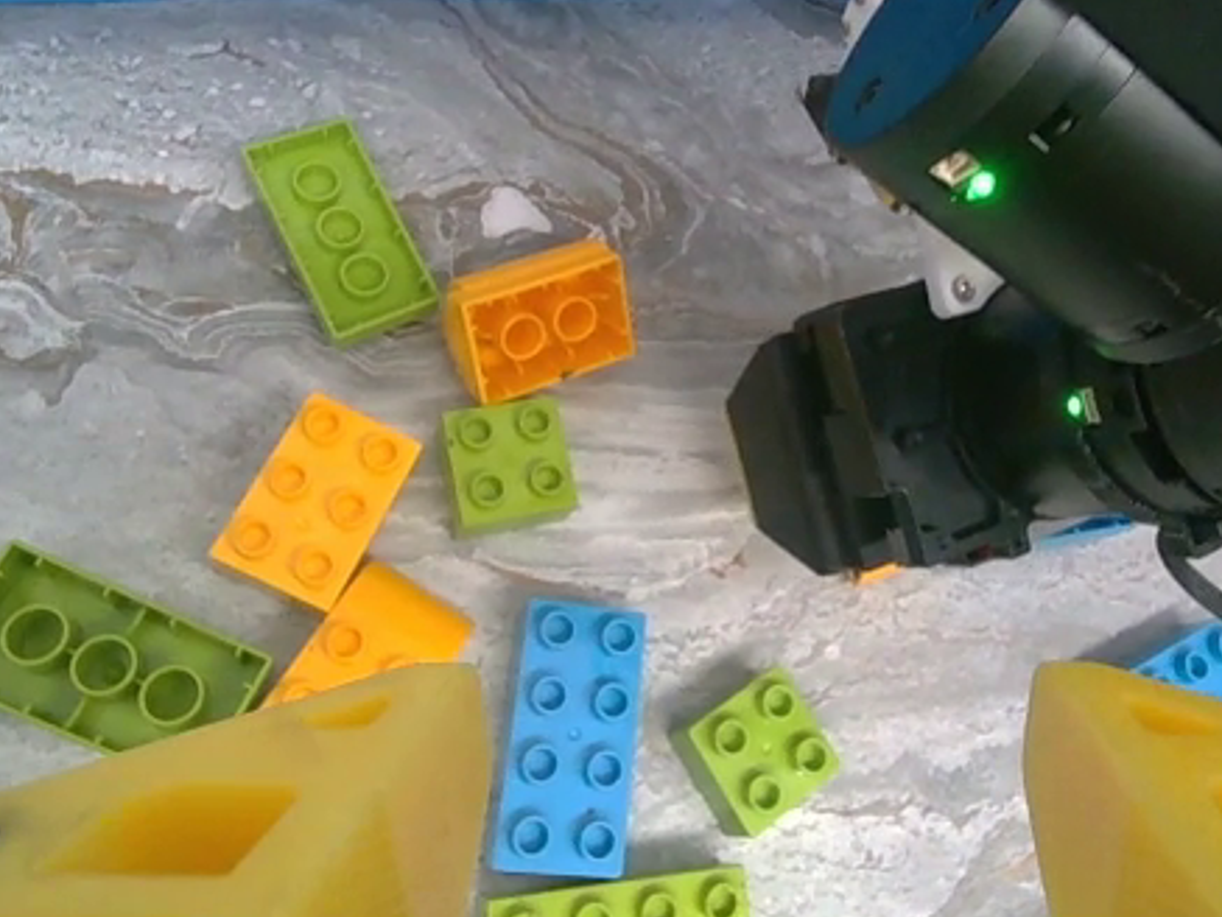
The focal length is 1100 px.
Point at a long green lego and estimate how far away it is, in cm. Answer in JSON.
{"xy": [102, 647], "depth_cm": 24.4}
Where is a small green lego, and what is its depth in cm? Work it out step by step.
Pixel: (759, 750)
Edge pixels: (702, 791), (815, 719)
Apparent size = √((815 − 702)² + (791 − 719)²) = 134 px
Real size ≈ 3.5 cm
Depth = focal length × real size ÷ apparent size = 1100 × 3.5 ÷ 134 = 28.7 cm
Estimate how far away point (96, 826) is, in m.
0.06
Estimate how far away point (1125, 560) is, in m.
0.37
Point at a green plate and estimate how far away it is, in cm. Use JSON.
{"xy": [336, 225], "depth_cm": 31.4}
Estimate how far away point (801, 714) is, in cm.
29.3
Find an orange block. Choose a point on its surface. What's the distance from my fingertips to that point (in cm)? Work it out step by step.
Where the fingertips would meet: at (756, 724), depth ≈ 9.3 cm
Orange block: at (535, 320), depth ≈ 30.3 cm
Forward = object depth − fingertip depth = 30.3 − 9.3 = 21.0 cm
Right of the fingertips ≈ -5.8 cm
Down from the fingertips ≈ -3.3 cm
Total distance = √(forward² + right² + down²) = √(21.0² + (-5.8)² + (-3.3)²) = 22.0 cm
